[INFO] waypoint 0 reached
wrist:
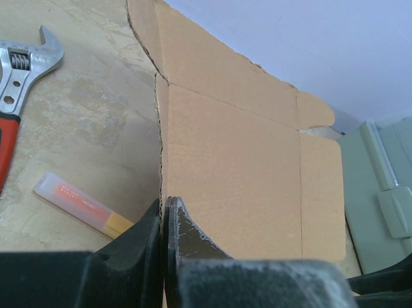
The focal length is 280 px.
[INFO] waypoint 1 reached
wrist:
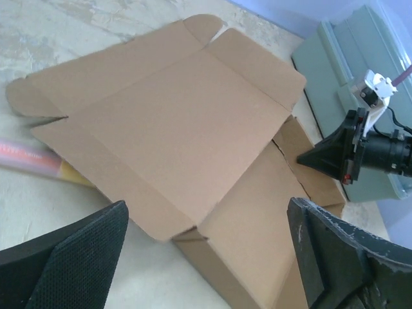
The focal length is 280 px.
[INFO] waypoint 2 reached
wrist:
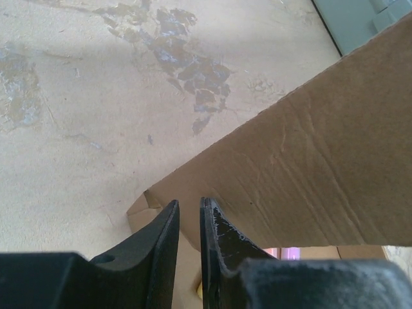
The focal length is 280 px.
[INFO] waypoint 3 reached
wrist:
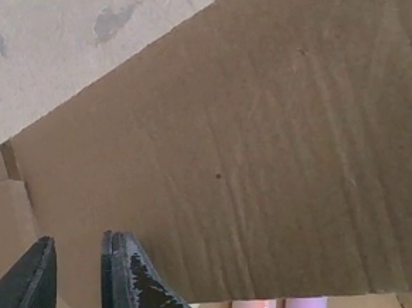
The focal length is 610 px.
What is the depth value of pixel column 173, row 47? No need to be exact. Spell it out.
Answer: Five inches.
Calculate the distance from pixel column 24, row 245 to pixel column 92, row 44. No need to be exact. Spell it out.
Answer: Five inches.
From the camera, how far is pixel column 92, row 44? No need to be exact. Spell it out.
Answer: Twelve inches.
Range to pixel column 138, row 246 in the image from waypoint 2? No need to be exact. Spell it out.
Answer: Three inches.
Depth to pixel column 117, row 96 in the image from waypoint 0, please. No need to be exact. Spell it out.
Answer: Fourteen inches.
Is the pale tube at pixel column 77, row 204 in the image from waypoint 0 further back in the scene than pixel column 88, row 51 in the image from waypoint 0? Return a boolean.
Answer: False
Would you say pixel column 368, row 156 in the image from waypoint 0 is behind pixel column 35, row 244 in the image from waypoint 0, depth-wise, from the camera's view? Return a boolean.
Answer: True
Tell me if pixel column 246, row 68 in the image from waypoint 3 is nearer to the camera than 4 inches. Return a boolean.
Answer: False
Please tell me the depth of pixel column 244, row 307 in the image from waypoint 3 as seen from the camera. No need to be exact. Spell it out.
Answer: Twelve inches.
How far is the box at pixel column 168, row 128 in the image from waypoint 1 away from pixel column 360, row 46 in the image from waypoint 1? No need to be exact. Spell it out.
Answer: Nineteen inches.
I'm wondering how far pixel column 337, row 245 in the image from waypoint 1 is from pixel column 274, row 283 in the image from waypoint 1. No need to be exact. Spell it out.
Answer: Fourteen inches.
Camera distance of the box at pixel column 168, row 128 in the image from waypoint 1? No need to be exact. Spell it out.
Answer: Thirteen inches.
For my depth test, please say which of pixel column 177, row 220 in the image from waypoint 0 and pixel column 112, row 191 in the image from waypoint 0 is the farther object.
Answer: Pixel column 112, row 191 in the image from waypoint 0.
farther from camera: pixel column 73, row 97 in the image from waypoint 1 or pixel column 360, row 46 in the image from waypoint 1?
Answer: Pixel column 360, row 46 in the image from waypoint 1.
